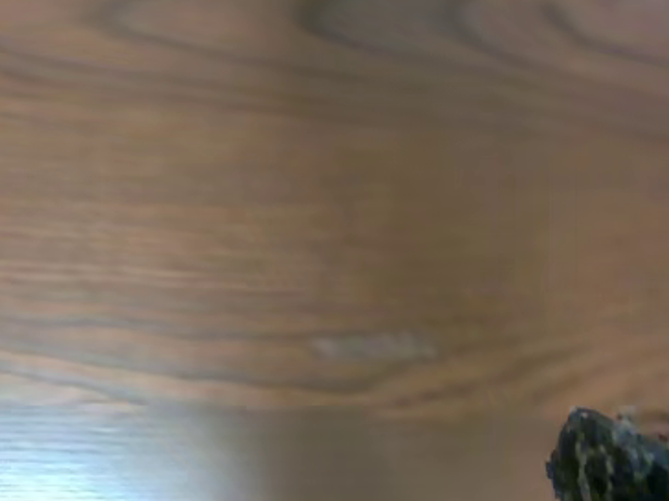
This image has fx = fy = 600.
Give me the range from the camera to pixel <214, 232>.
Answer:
About 37.0 cm
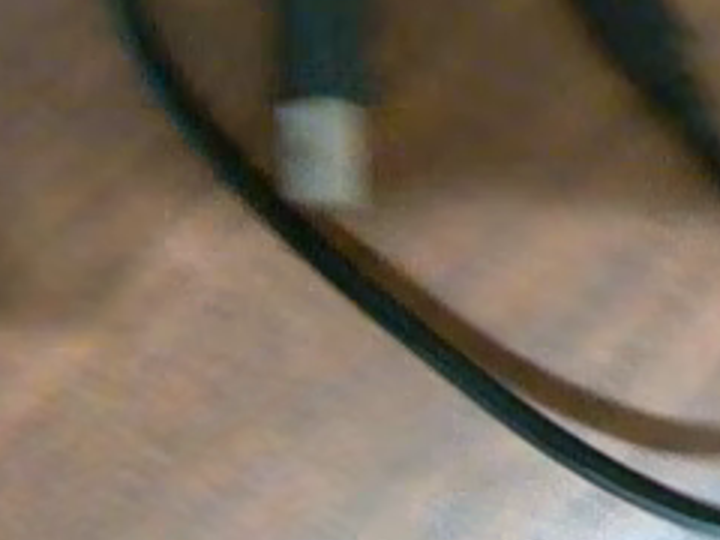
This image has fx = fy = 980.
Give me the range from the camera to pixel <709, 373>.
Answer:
About 12.9 cm
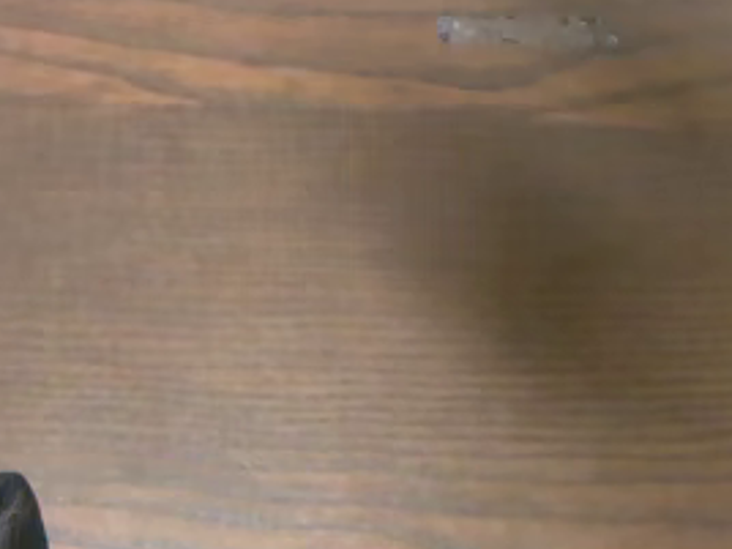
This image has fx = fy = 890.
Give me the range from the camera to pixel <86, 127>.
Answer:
About 37.6 cm
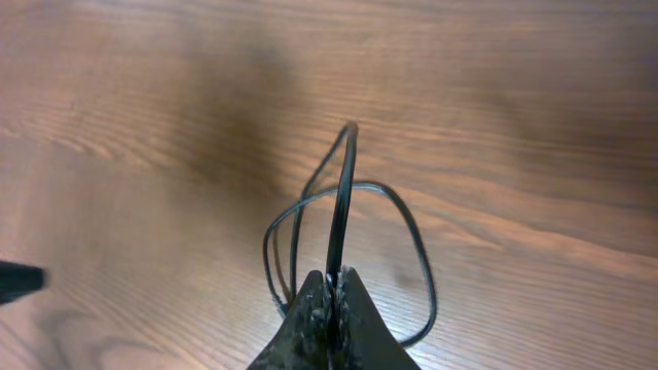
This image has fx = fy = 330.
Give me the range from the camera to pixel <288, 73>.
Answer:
About 35.1 cm
